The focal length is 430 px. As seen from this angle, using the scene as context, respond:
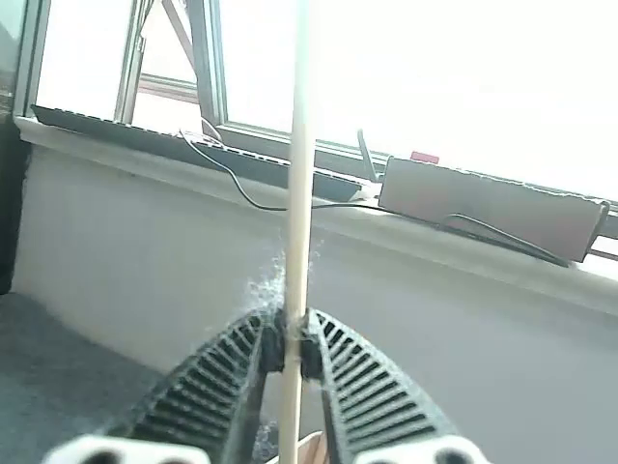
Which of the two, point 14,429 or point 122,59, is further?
point 122,59

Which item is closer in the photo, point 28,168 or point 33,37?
point 33,37

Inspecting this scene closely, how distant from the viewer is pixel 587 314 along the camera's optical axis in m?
0.373

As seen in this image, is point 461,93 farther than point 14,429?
Yes

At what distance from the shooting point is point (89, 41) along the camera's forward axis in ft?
2.138

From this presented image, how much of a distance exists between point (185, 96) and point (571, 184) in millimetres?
885

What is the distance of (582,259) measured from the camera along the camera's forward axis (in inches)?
13.57

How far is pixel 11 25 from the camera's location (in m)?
0.542

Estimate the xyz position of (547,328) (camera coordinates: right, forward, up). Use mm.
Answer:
(202, 388, -85)

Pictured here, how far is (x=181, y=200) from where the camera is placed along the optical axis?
53.7 centimetres

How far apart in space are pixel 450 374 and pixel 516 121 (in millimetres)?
464

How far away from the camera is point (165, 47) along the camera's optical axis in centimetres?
107.2

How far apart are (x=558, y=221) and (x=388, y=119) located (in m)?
0.497

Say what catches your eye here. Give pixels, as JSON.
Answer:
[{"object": "stick", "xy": [297, 145]}]

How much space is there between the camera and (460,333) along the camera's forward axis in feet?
1.375

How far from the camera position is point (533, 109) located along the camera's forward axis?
0.687 m

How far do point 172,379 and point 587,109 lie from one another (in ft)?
2.429

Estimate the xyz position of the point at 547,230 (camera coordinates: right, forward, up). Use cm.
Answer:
(18.4, 35.4, 0.2)
